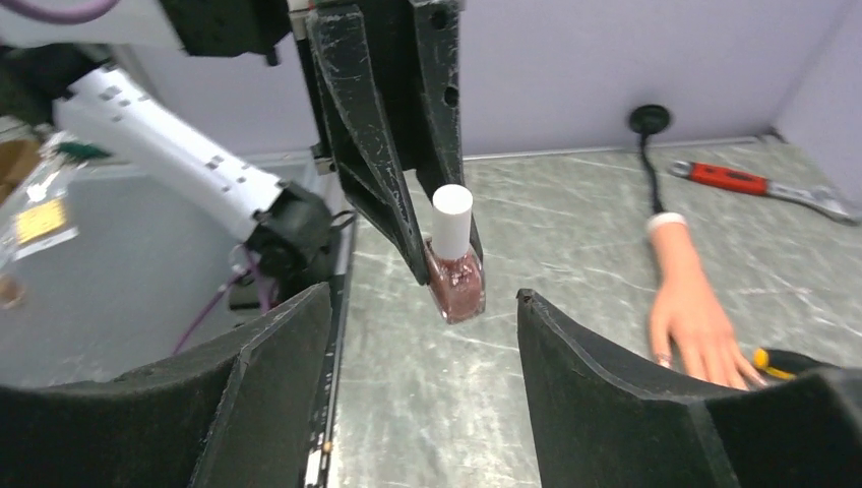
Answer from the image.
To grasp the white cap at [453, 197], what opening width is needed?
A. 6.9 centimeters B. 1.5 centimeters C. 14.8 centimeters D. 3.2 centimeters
B
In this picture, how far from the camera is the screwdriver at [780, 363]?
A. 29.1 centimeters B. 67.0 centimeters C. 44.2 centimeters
C
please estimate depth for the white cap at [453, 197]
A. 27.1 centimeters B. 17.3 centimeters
B
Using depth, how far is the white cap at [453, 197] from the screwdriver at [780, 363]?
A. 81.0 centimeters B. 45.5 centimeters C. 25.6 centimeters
B
